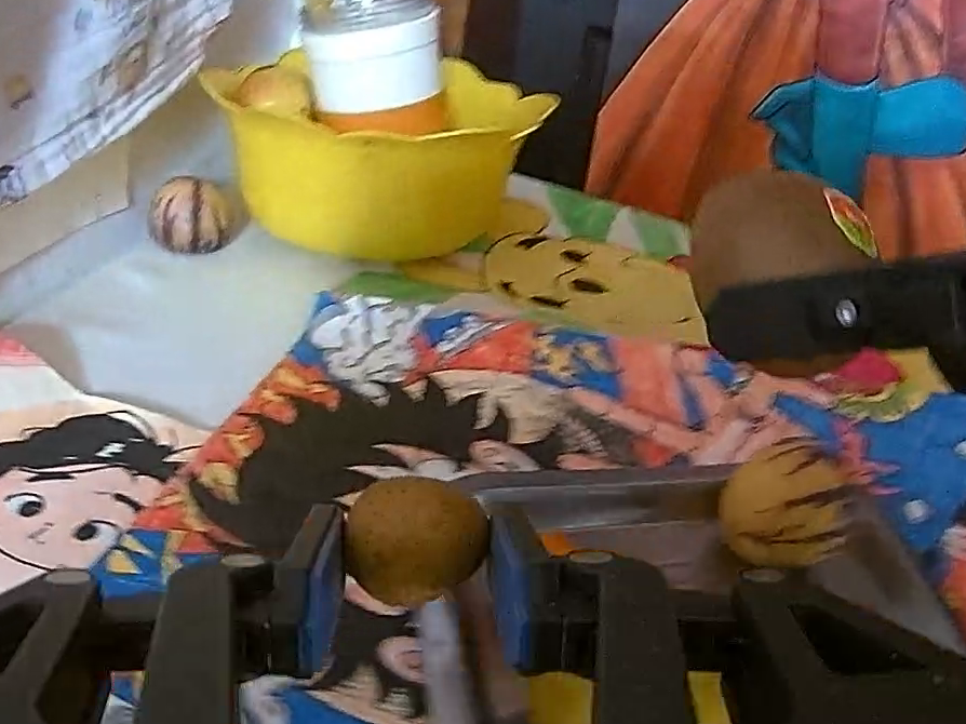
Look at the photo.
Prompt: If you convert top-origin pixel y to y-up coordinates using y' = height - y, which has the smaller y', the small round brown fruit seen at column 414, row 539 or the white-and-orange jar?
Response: The small round brown fruit.

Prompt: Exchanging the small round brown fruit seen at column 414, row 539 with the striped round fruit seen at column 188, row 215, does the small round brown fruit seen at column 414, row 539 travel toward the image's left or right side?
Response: Left.

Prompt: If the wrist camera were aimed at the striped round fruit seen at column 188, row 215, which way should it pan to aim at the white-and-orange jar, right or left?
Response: Right.

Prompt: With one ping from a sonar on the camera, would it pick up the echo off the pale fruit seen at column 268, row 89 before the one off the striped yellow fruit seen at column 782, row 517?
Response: No.

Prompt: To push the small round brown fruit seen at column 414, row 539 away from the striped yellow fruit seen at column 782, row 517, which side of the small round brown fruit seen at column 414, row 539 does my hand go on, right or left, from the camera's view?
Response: Right.

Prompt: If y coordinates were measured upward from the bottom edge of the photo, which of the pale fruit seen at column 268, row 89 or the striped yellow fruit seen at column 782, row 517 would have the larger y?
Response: The pale fruit.

